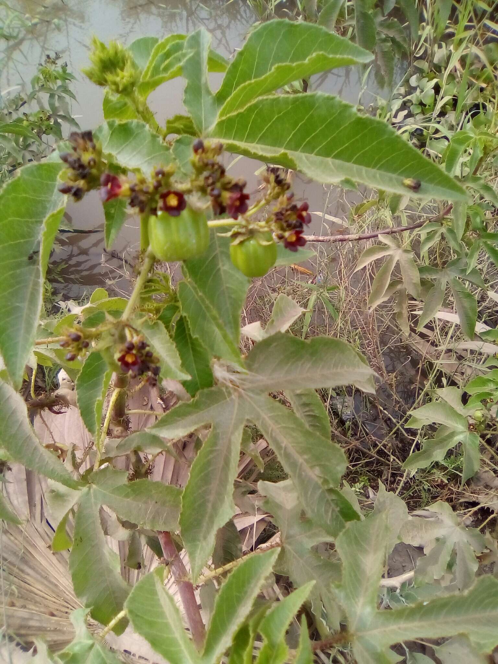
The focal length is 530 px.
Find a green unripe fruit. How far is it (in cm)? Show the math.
Position in the image: (178, 235)
Edges: (148, 239), (208, 231)
Size in the image = √((208 − 148)² + (239 − 231)²) = 61 px
Actual size ≈ 1.2 cm
Distance = focal length × actual size / size in the image = 530 × 1.2 / 61 = 10.4 cm
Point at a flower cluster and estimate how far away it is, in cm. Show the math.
Position in the image: (218, 181)
Edges: (195, 141), (238, 216)
Size in the image = √((238 − 195)² + (216 − 141)²) = 86 px
Actual size ≈ 1.7 cm
Distance = focal length × actual size / size in the image = 530 × 1.7 / 86 = 10.5 cm
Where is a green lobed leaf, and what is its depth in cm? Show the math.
Position in the image: (331, 144)
Edges: (222, 118), (465, 192)
Size in the image = √((465 − 222)² + (192 − 118)²) = 254 px
Actual size ≈ 5.1 cm
Distance = focal length × actual size / size in the image = 530 × 5.1 / 254 = 10.6 cm
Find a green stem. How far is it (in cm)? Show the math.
Position in the image: (139, 283)
Edges: (125, 320), (149, 247)
Size in the image = √((149 − 125)² + (320 − 247)²) = 77 px
Actual size ≈ 1.8 cm
Distance = focal length × actual size / size in the image = 530 × 1.8 / 77 = 12.4 cm
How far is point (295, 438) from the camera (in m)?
0.148
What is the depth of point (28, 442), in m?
0.150
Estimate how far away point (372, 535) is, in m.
0.143
